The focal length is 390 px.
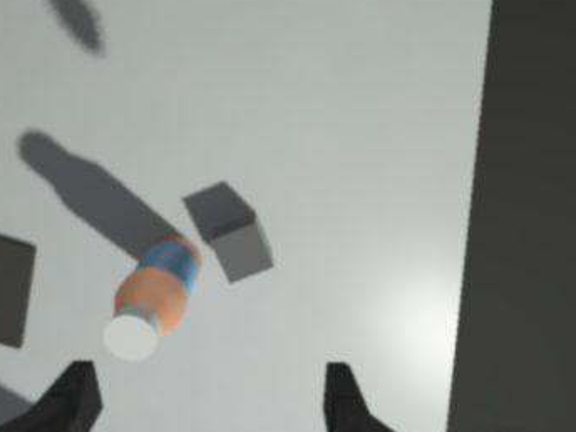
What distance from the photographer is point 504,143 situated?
1153 millimetres

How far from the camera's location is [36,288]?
0.343 m

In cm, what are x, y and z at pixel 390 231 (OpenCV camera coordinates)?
(9.0, 1.7, 35.4)

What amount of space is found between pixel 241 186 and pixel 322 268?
102mm

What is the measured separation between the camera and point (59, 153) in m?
0.320

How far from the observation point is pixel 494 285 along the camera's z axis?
1.250 m

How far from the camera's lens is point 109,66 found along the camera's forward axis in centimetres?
31.0

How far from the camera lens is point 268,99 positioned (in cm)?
32.3

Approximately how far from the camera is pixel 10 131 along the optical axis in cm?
31.4

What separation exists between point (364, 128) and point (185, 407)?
31.9cm

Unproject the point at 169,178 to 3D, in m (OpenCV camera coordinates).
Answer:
(-0.097, -0.028, 0.330)

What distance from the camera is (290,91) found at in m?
0.323
